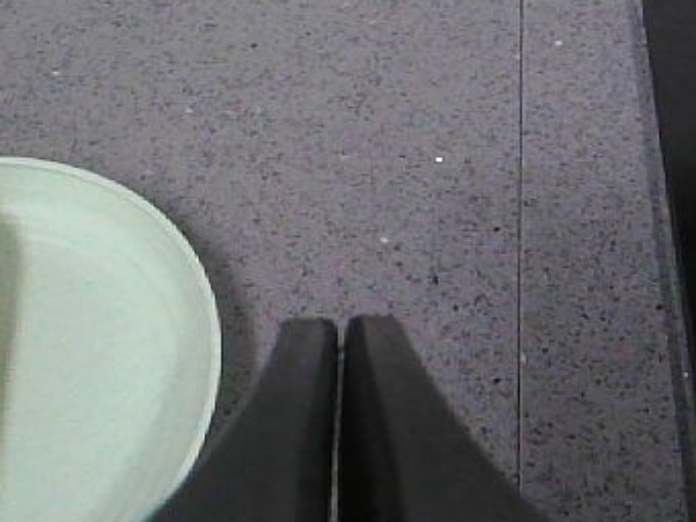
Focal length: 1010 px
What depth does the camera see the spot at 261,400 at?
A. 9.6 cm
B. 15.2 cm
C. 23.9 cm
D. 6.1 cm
A
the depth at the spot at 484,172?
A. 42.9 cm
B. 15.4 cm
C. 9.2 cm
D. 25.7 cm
A
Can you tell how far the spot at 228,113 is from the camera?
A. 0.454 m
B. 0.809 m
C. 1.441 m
A
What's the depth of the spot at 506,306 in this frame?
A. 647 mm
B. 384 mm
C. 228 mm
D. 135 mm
B
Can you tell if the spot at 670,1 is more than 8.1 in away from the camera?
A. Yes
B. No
A
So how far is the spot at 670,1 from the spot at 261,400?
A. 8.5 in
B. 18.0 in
B
